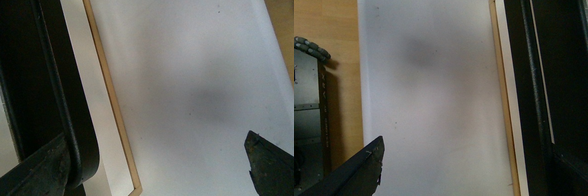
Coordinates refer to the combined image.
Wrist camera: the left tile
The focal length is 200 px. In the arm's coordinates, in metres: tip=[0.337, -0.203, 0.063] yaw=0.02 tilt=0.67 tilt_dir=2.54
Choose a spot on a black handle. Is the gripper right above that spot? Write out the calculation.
Black handle: at (47, 73)
Going straight down, the gripper lands at: (214, 103)
Error right in the image ≈ -0.042 m
Error up in the image ≈ 0.032 m
Image right, in the arm's axes = (cos(yaw), sin(yaw)) = (cos(0.02), sin(0.02)) = (1.000, 0.020)
Image up, in the arm's axes = (-sin(yaw), cos(yaw)) = (-0.020, 1.000)
Move = error right × image right + error up × image up = -0.042 × (1.000, 0.020) + 0.032 × (-0.020, 1.000) = (-0.043, 0.031) m
New position = tip + move = (0.337, -0.203) + (-0.043, 0.031) = (0.294, -0.172) m
Distance to move = √((-0.043)² + 0.031²) = 0.053 m
Lined up (within 0.02 m)? 0.053 ≥ 0.02, so no
